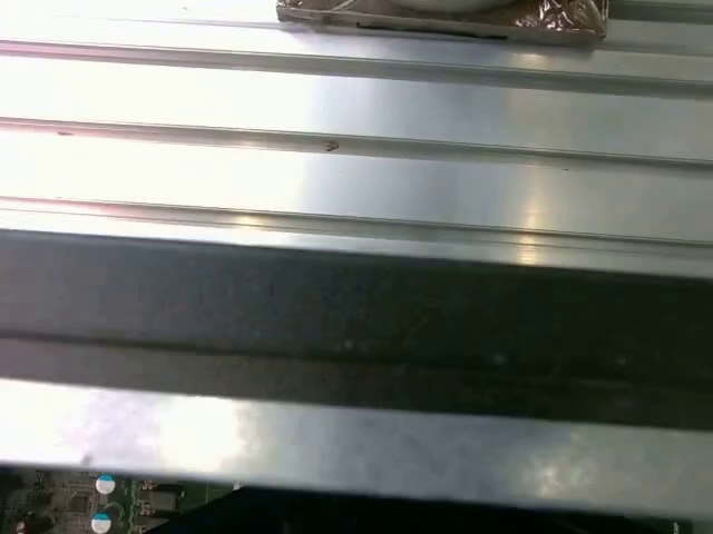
Tell me the distance between the camera and the spot at (x=409, y=48). Reply in plain English.

The spot at (x=409, y=48) sits about 21.7 cm away.

What's the camera depth reading for the spot at (x=326, y=92)? Reply in plain English.

21.6 cm or so.

How far is the spot at (x=57, y=505) from where the picture was taken? Reply in plain English.

It's roughly 17.9 cm from the lens.

Is the spot at (x=188, y=495) nearer to the camera than the spot at (x=267, y=116), or the other way round? Reply in plain English.

That would be the spot at (x=188, y=495).

What distance is the spot at (x=67, y=130) from the camera at? Reply in plain English.

21.7 cm or so.

What distance separates the spot at (x=67, y=130) from the spot at (x=409, y=48)? Reply in plain English.

Somewhere around 17.4 cm.

What is the Euclidean distance between the spot at (x=326, y=92) and the spot at (x=188, y=495)? Reply in plain English.

The distance is about 19.0 cm.

Find the depth of the spot at (x=520, y=208). Reply in plain English.

21.0 cm or so.

